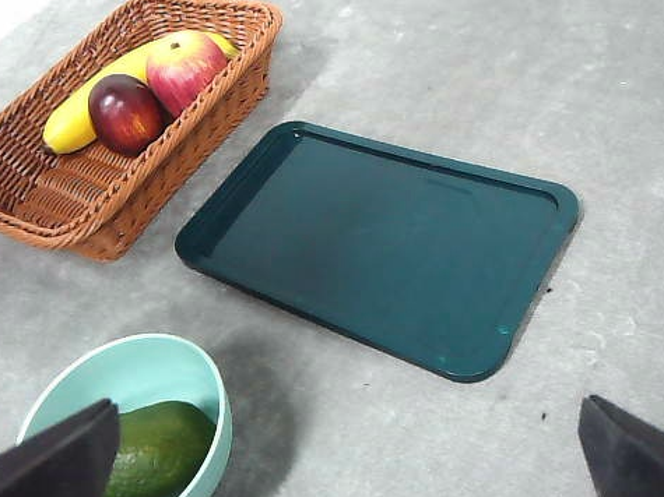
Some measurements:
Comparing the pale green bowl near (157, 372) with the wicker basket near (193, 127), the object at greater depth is the wicker basket.
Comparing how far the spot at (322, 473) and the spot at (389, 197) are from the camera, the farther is the spot at (389, 197).
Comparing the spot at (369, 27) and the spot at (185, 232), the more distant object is the spot at (369, 27).
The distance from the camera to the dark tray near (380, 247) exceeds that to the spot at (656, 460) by 35.1 cm.
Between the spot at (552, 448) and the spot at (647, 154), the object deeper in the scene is the spot at (647, 154).
